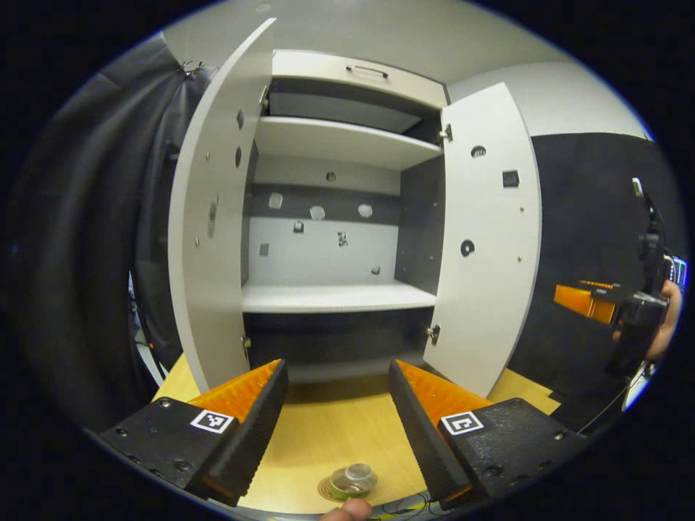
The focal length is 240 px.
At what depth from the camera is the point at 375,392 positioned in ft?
1.71

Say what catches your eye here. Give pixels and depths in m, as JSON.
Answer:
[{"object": "open cabinet", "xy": [335, 239], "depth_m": 0.688}]

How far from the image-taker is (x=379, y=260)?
74.7 centimetres

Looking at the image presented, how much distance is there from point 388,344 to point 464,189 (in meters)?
0.49

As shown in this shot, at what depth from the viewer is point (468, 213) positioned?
0.42 meters

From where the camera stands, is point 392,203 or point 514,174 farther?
point 392,203

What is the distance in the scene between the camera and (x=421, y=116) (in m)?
0.53

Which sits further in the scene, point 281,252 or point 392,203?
point 392,203

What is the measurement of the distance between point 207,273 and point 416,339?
0.53m

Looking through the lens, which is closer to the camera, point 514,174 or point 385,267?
point 514,174

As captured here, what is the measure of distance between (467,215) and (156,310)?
930 millimetres

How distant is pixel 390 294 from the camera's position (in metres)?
0.55

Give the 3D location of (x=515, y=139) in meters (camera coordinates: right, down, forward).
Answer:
(0.303, -0.249, 0.277)

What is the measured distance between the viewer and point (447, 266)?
1.597 feet

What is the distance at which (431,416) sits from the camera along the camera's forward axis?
0.244ft

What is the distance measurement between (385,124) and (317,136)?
1.021 feet

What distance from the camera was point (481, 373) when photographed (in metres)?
0.33

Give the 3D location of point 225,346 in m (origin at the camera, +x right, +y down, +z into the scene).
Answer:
(-0.164, 0.131, 0.262)
